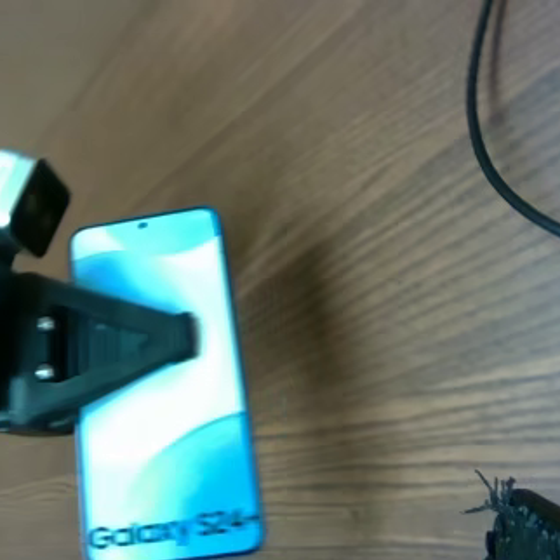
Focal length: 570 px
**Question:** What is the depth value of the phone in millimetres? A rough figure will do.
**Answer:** 234 mm.

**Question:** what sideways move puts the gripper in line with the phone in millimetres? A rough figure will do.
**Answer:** 23 mm left.

